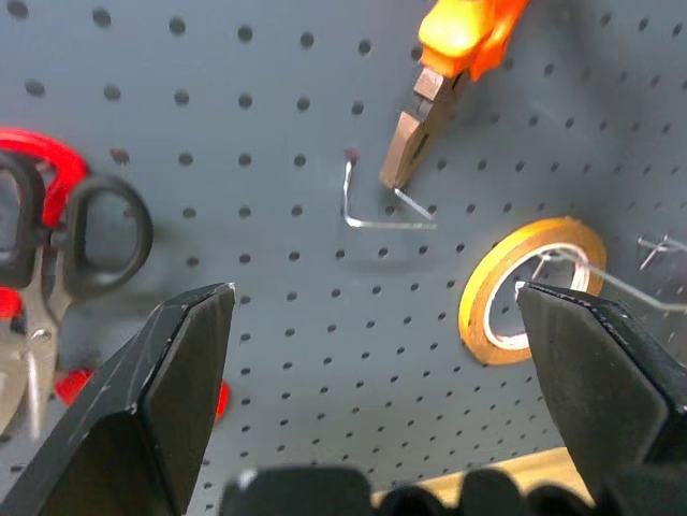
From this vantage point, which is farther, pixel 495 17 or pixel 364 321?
pixel 364 321

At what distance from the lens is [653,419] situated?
0.207 ft

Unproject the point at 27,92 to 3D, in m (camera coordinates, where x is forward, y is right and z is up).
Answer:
(0.149, -0.113, 0.060)

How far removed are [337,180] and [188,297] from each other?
121 millimetres

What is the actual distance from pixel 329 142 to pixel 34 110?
0.367 feet

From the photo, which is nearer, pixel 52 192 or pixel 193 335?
pixel 193 335

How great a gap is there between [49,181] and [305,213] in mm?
103

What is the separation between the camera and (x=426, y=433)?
1.047ft

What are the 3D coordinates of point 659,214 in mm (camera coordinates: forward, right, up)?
(276, 208, 30)

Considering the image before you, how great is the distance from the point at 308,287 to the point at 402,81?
11.0 centimetres

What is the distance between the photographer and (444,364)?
28.6 cm

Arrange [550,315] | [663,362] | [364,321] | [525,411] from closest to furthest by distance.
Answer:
[663,362] < [550,315] < [364,321] < [525,411]

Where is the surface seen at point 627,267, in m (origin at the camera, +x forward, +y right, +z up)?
(0.291, 0.197, -0.005)

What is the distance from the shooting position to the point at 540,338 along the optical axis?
99mm

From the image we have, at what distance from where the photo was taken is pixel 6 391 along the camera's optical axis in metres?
0.198

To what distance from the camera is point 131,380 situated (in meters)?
0.064

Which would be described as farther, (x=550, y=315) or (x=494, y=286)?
(x=494, y=286)

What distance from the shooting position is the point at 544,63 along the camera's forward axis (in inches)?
7.93

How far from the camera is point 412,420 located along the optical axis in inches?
12.06

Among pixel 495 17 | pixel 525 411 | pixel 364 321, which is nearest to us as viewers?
pixel 495 17

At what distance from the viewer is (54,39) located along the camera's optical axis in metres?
0.144

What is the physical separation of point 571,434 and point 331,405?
20.6 cm

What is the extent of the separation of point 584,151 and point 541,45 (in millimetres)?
69
